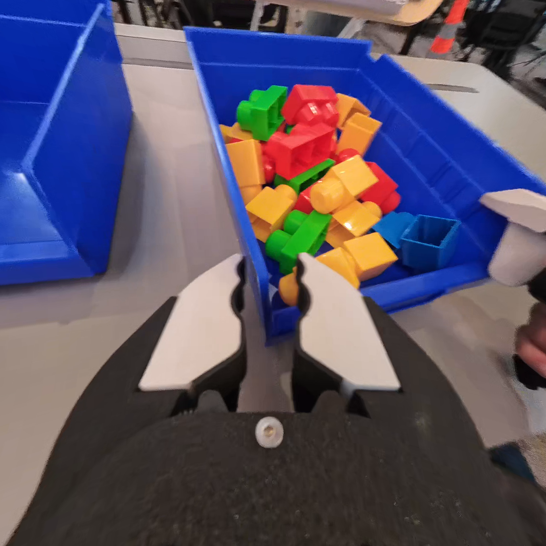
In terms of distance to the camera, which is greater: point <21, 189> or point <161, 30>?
Point <161, 30>
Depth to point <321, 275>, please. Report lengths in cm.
Approximately 10.6 centimetres
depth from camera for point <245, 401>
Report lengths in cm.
Approximately 16.0 centimetres
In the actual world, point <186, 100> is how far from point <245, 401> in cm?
Approximately 41.4 centimetres
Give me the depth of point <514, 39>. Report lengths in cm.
Approximately 201.7 centimetres
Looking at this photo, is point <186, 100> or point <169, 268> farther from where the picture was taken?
Point <186, 100>
